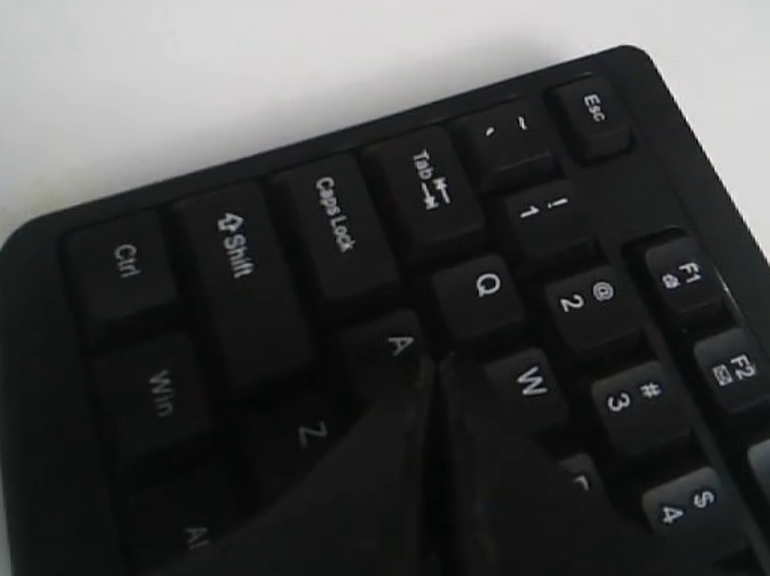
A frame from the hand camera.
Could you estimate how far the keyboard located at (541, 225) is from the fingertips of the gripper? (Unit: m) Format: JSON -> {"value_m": 0.046}
